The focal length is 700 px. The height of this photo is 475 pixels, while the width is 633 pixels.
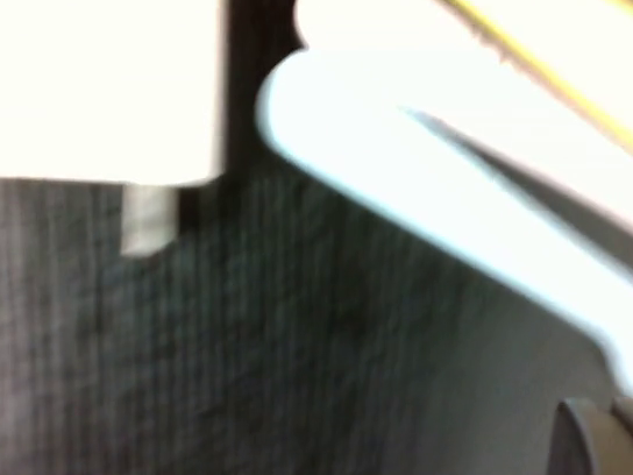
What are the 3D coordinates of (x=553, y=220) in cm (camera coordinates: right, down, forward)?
(6.3, -0.4, 18.8)

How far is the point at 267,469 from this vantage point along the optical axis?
0.190 metres

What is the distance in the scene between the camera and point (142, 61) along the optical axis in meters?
0.145

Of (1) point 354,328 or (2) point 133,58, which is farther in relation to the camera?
(1) point 354,328

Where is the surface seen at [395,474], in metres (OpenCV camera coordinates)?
(0.022, 0.065, 0.193)

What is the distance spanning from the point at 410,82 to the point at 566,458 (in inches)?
4.05

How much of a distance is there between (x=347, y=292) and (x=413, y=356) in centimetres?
2.6

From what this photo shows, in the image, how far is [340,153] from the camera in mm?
179

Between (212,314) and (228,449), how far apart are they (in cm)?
3.7

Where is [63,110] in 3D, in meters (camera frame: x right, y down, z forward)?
(-0.051, -0.026, 0.146)

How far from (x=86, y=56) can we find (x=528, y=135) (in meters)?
0.109

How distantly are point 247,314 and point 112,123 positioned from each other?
61 mm

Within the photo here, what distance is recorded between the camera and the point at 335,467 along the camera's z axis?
0.192 m

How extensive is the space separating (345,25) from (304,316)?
7.4 cm

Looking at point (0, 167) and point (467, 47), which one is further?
point (467, 47)

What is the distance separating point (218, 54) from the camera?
0.150 m

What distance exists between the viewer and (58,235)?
0.578 feet

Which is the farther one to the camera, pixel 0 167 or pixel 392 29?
pixel 392 29

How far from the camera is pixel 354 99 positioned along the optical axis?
0.178m

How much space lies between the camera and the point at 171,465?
0.612 feet

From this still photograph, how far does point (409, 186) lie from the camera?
0.183 m
